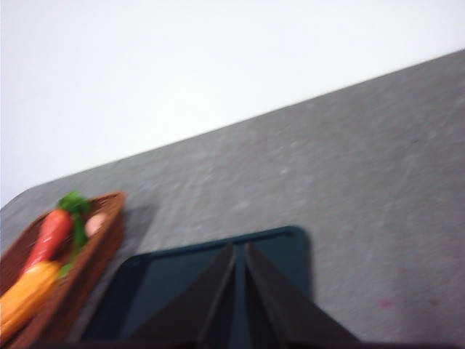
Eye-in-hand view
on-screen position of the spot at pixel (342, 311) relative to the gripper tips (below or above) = below
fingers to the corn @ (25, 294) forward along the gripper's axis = 221 mm
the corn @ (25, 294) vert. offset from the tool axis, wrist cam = 215 mm down
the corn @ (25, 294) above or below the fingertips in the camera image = below
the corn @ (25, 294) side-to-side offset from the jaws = 264 mm left
